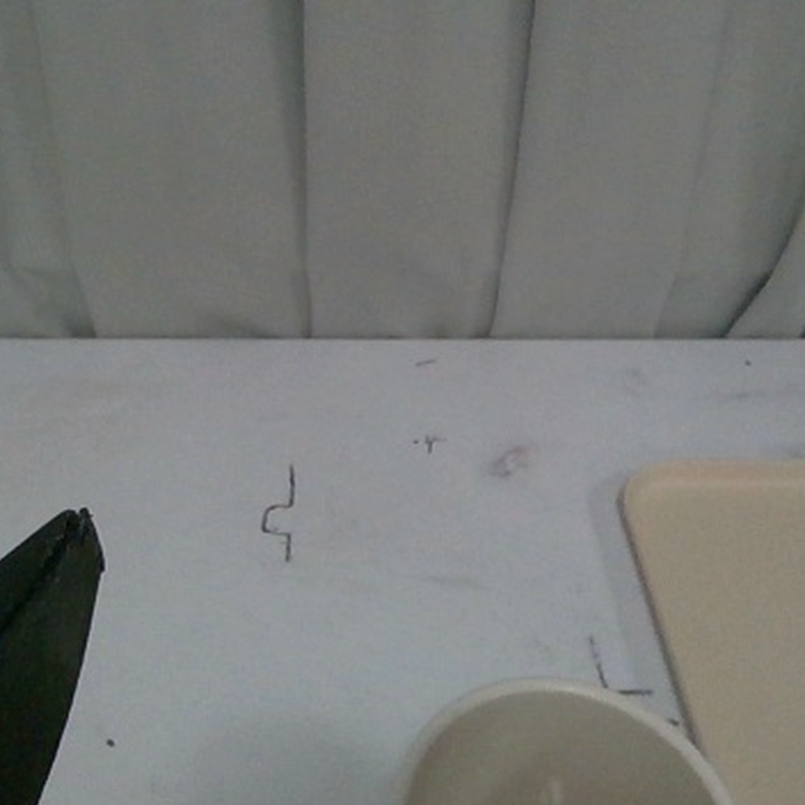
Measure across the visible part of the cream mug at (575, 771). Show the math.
Physical span ≈ 8.8 cm
Endpoints: (410, 771), (712, 771)
Apparent span = 712 - 410 = 302 px
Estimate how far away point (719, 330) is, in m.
0.615
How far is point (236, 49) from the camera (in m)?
0.485
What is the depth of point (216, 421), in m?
0.538
